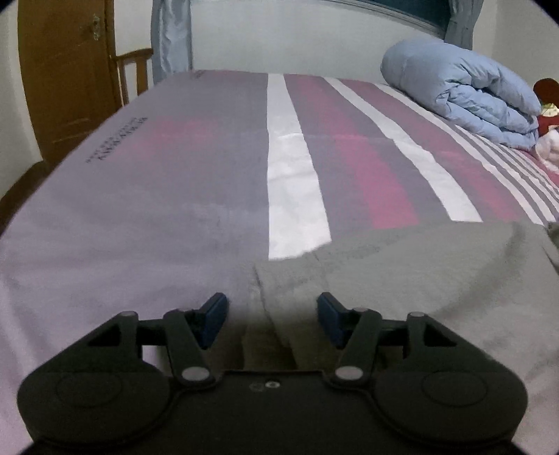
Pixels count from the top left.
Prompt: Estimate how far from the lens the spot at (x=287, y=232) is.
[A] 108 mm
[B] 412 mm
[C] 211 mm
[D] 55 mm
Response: C

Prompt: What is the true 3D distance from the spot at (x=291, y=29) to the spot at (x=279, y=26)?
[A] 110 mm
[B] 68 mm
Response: B

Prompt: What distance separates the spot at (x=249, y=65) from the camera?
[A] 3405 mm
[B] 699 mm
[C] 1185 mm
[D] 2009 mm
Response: C

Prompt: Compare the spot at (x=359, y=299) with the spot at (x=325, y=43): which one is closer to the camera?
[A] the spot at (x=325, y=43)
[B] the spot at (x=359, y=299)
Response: B

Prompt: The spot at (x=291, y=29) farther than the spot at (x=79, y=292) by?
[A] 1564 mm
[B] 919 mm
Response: B

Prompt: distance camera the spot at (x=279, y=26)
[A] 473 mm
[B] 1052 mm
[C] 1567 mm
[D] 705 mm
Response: B

